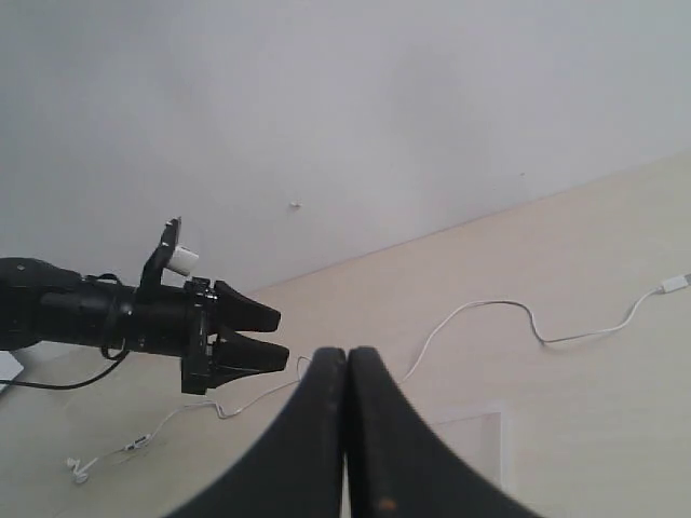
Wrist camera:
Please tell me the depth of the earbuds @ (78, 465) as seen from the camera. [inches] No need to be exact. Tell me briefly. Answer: Seen from the camera, the earbuds @ (78, 465) lies at a depth of 29 in.
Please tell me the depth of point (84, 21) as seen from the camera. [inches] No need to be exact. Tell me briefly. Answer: Seen from the camera, point (84, 21) lies at a depth of 30 in.
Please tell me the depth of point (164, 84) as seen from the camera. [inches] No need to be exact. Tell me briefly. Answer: Seen from the camera, point (164, 84) lies at a depth of 31 in.
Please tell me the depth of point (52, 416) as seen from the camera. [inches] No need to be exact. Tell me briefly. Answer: Seen from the camera, point (52, 416) lies at a depth of 37 in.
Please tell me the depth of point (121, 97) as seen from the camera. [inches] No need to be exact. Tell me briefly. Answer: Seen from the camera, point (121, 97) lies at a depth of 33 in.
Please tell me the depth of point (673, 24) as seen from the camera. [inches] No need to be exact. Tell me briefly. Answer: Seen from the camera, point (673, 24) lies at a depth of 22 in.
